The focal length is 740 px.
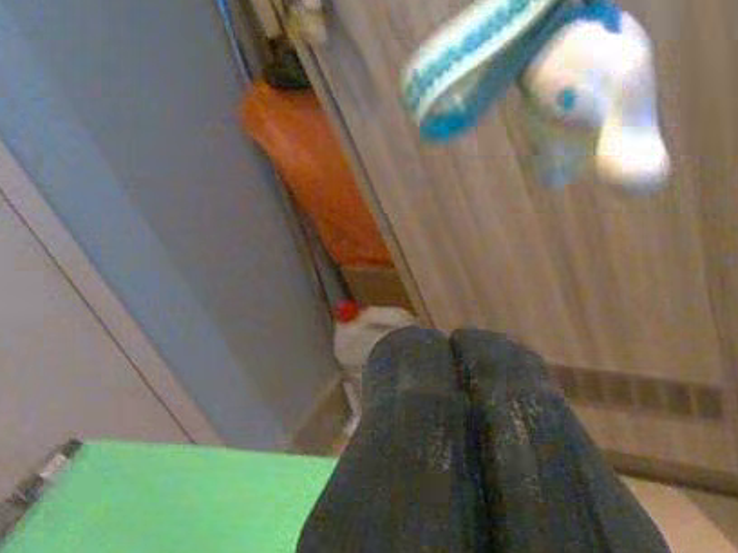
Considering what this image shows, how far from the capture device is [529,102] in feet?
0.582

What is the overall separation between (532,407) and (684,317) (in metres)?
0.811

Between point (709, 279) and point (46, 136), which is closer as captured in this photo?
point (709, 279)

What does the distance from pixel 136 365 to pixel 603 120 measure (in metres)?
0.986

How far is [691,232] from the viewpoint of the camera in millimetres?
740

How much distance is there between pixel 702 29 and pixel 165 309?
0.797 meters

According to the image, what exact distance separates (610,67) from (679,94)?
55.6 cm

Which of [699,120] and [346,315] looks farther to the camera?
[346,315]

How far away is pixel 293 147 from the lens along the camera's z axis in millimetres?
1086

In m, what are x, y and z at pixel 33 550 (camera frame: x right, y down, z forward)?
(-0.269, 0.220, 0.593)

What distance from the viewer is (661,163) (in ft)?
0.561

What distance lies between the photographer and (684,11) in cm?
61.2

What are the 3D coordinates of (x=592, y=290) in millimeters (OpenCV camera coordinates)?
(262, 17, 855)

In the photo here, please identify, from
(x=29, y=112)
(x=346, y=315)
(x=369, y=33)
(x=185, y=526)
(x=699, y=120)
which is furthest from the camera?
(x=346, y=315)

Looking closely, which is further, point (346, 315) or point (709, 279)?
point (346, 315)

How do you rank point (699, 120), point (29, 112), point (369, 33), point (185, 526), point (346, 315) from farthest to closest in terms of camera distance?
point (346, 315), point (29, 112), point (369, 33), point (699, 120), point (185, 526)

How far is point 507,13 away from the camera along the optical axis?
17.1cm

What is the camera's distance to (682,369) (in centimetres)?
85.7

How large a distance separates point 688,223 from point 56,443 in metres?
0.826

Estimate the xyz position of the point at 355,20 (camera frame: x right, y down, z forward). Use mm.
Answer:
(-14, -274, 799)

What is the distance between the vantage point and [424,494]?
63 millimetres

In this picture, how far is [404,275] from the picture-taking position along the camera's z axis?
40.01 inches
